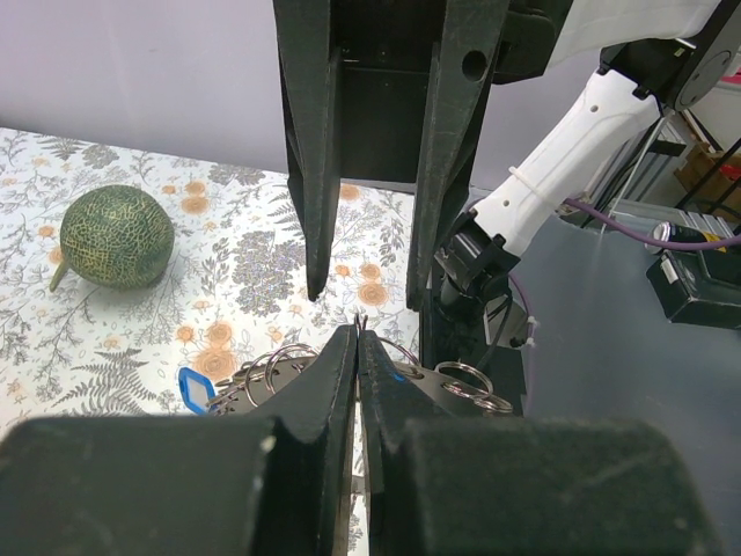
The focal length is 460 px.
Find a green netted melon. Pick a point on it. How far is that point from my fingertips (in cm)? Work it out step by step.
Where the fingertips would meet: at (357, 337), depth ≈ 14.9 cm
Green netted melon: at (117, 234), depth ≈ 48.1 cm
Forward = object depth - fingertip depth = 48.1 - 14.9 = 33.2 cm
Right of the fingertips ≈ -25.9 cm
Down from the fingertips ≈ -6.9 cm
Distance = √(forward² + right² + down²) = √(33.2² + (-25.9)² + (-6.9)²) = 42.7 cm
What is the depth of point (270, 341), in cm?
54.5
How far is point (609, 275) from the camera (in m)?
0.708
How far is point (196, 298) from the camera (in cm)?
57.1
